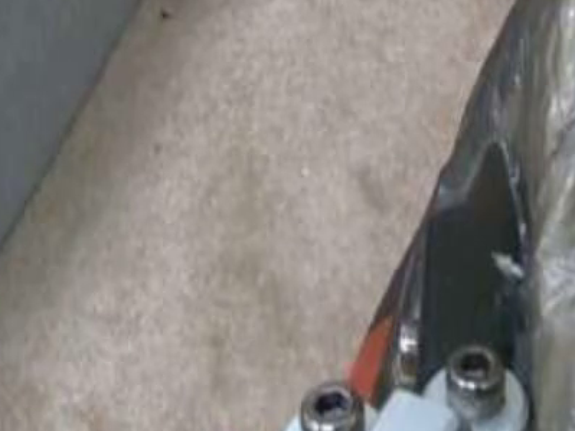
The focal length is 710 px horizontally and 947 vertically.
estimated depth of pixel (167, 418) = 21.3 inches
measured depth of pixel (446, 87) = 24.0 inches
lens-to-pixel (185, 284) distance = 23.0 inches
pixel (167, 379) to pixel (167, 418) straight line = 0.9 inches
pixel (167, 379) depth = 21.8 inches
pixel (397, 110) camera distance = 24.1 inches
